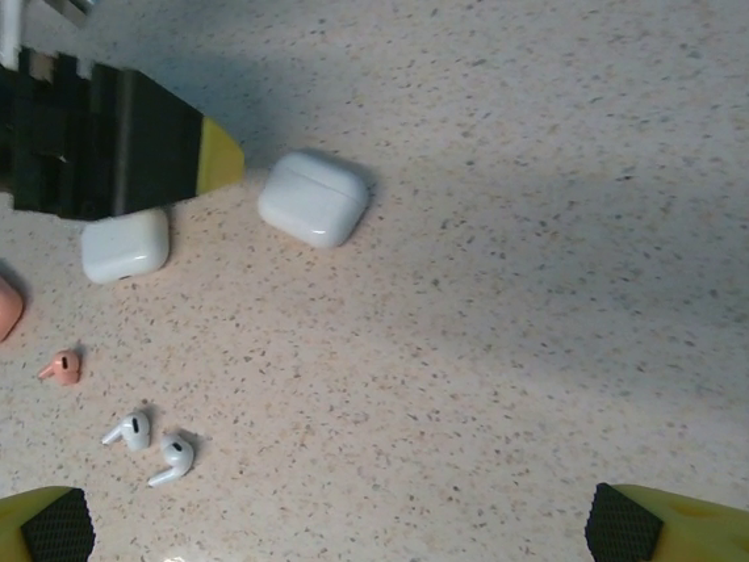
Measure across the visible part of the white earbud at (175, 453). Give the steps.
True size ≈ 2.5 cm
Endpoints: (167, 481), (181, 437)
Size in the image = √((181 − 167)² + (481 − 437)²) = 46 px
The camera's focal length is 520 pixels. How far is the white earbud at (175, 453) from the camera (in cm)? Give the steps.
Depth = focal length × true size ÷ size in the image = 520 × 2.5 ÷ 46 = 28.3 cm
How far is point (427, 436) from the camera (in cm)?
24.6
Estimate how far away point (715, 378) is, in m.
0.213
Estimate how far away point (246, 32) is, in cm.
34.5
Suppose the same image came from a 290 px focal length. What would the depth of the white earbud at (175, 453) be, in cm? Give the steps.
Depth = focal length × true size ÷ size in the image = 290 × 2.5 ÷ 46 = 15.8 cm
